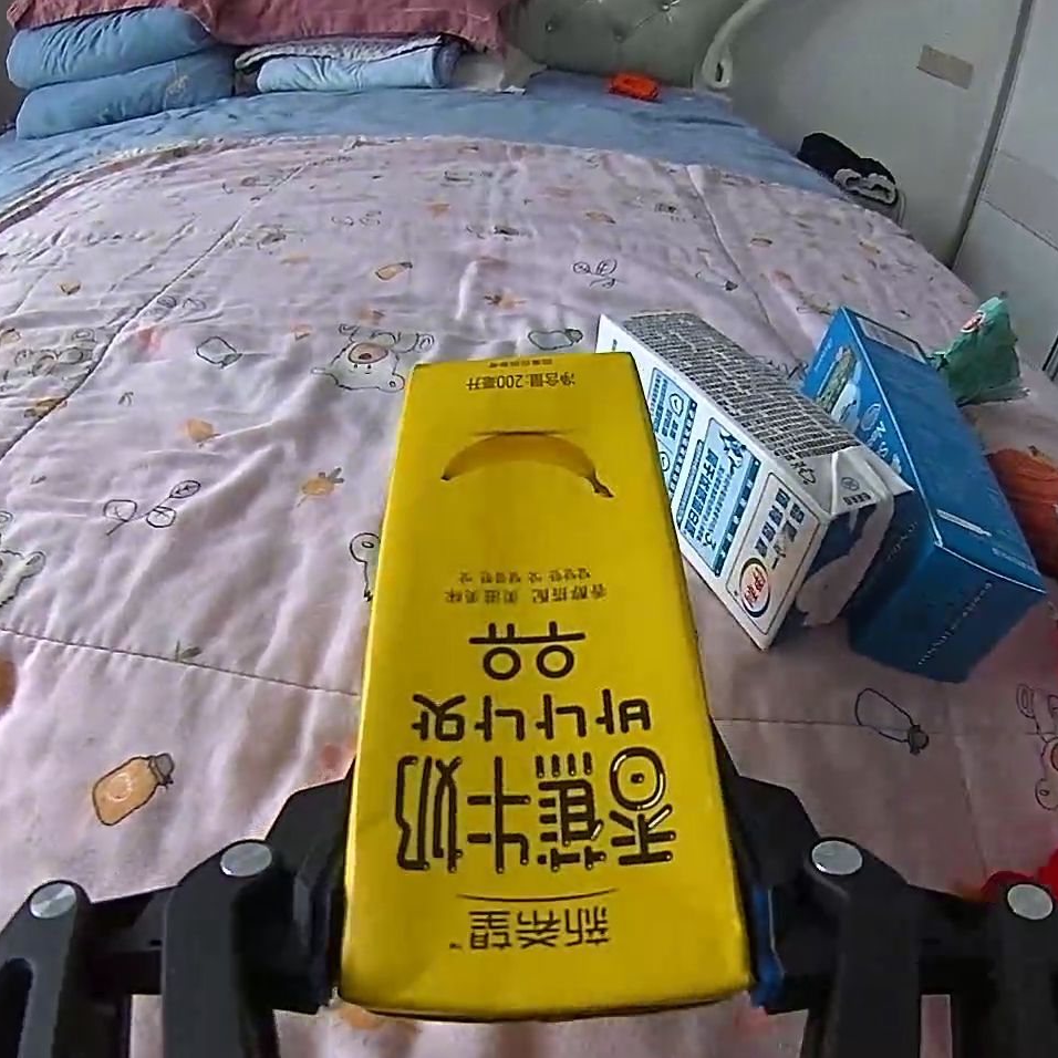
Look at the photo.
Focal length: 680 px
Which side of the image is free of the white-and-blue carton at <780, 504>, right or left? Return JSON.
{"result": "left"}
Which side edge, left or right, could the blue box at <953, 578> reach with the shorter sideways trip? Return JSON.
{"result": "right"}
